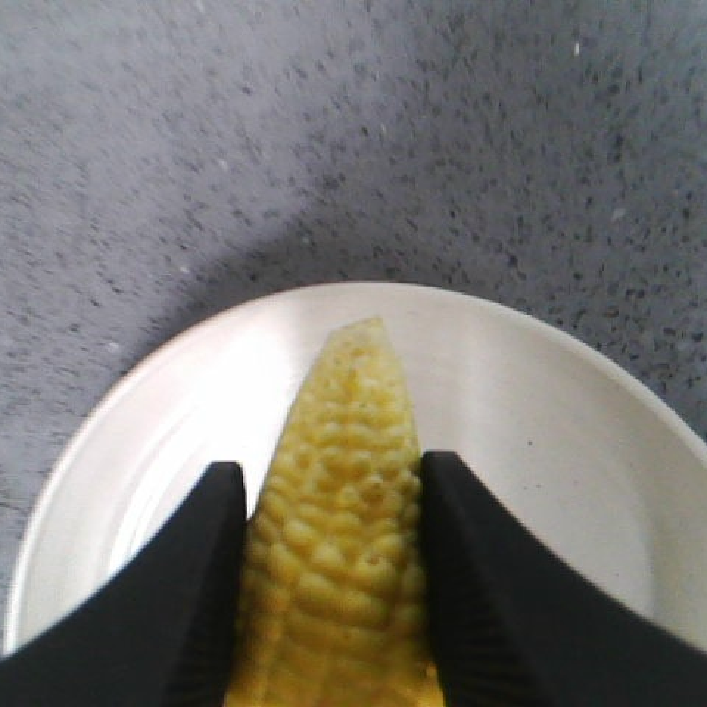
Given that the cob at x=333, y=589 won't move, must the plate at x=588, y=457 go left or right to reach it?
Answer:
left
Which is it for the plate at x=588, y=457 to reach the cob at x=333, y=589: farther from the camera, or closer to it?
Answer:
closer
